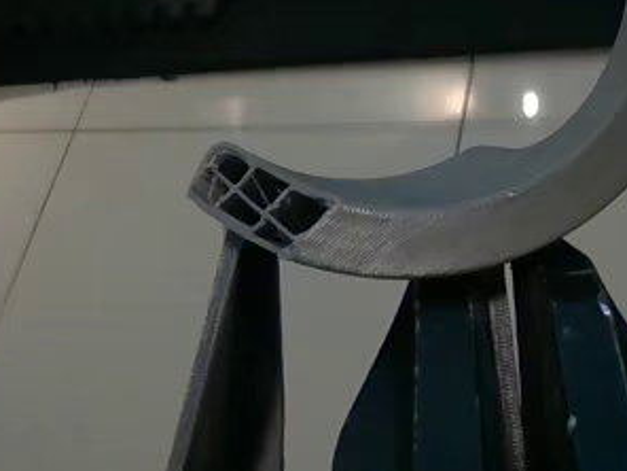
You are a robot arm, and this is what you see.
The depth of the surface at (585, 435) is 0.069m.
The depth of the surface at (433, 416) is 0.074m.
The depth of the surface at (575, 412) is 0.071m.
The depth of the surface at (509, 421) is 0.079m.
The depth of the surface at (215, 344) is 0.101m.
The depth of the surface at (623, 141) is 0.085m.
